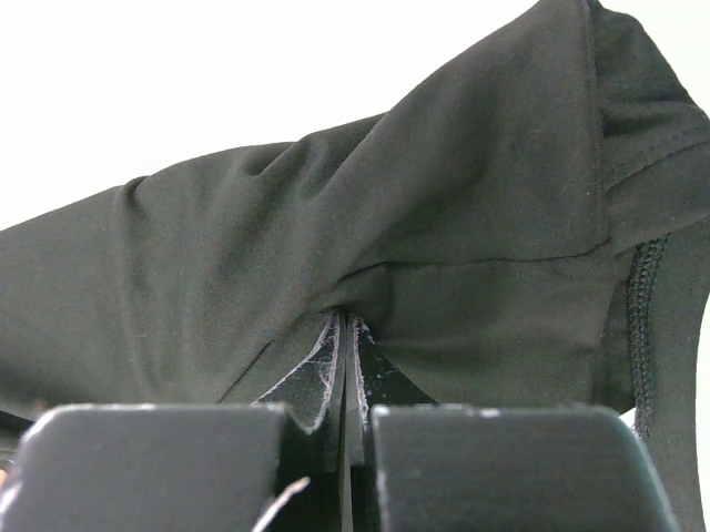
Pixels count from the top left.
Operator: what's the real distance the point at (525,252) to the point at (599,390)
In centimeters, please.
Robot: About 5.6 cm.
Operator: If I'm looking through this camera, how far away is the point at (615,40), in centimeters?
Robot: 11.7 cm or so.
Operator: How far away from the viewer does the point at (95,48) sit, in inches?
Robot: It's 5.7 in away.
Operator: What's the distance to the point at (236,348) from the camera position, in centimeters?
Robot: Looks like 15.8 cm.
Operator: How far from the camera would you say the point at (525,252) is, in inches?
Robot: 5.3 in from the camera.
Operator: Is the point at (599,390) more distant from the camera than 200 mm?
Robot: no
